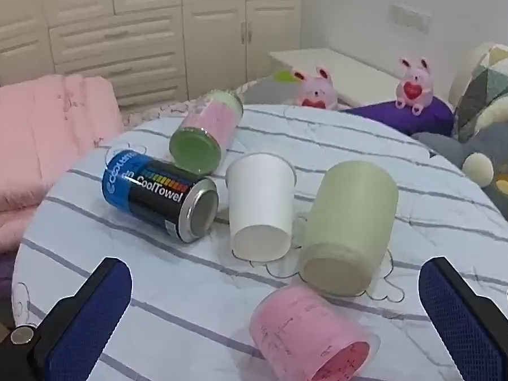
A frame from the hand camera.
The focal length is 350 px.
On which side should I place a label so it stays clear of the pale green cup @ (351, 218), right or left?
Left

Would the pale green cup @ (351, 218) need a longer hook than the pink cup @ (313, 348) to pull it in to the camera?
Yes

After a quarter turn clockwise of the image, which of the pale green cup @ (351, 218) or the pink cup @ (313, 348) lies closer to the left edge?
The pink cup

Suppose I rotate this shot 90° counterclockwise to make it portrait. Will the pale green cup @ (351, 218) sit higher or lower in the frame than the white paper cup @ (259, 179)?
Higher

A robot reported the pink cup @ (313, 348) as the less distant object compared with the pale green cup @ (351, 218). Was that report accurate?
Yes

